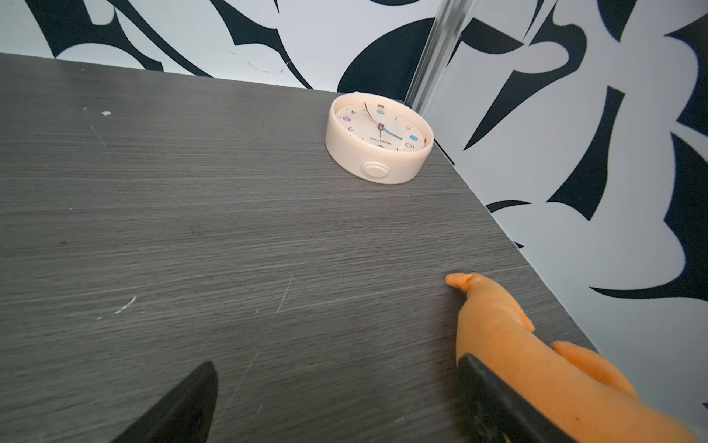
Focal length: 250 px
- Project the fingertip-to-orange plush toy at (564, 379) vector onto the approach axis: how long is it?
- 8 millimetres.
- From the tips of the fingers, how far is it to the cream clock at (379, 137)?
(A) 376 millimetres
(B) 130 millimetres
(C) 221 millimetres
- C
- What move in the plane normal to the approach direction makes the tool tip face the orange plush toy at (564, 379) head-on?
(A) 97 millimetres to the right; 20 millimetres down
(B) 97 millimetres to the left; 20 millimetres down
- A
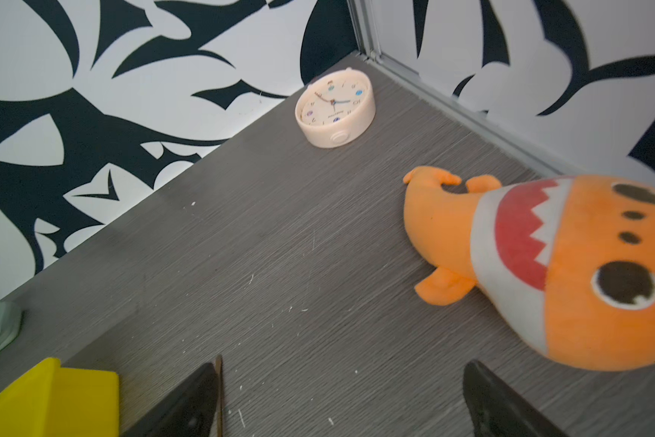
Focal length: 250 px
- Project the fingertip-to-cream clock at (335, 105) vector onto the approach axis: how long is it?
(A) 228 millimetres
(B) 146 millimetres
(C) 358 millimetres
- C
- From the tips of the fingers, how far is it to the orange plush toy at (589, 255)?
(A) 395 millimetres
(B) 227 millimetres
(C) 75 millimetres
(D) 131 millimetres
- D
- What move in the plane normal to the approach direction makes the tool tip face the cream clock at (335, 105) head-on?
(A) 24 millimetres to the left; 69 millimetres down
(B) 24 millimetres to the right; 69 millimetres down
(C) 24 millimetres to the left; 69 millimetres up
(D) 24 millimetres to the right; 69 millimetres up
- C
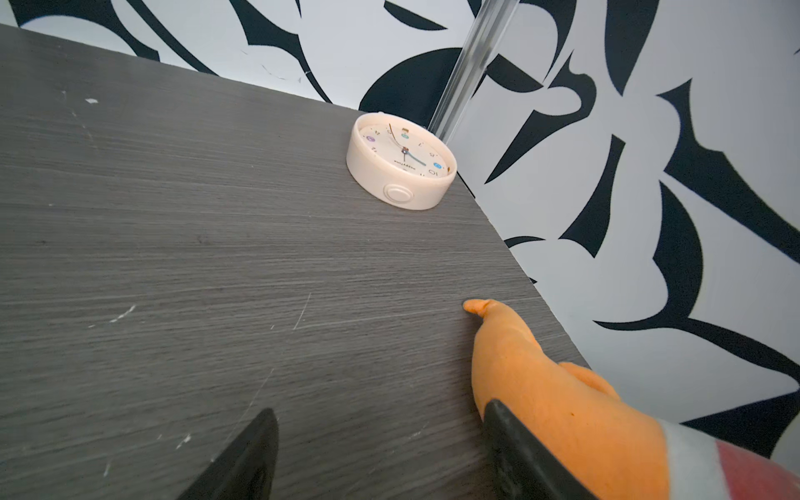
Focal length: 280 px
- From the tips of the fingers, how far is it to the orange plush toy at (631, 455)?
(A) 194 millimetres
(B) 100 millimetres
- B
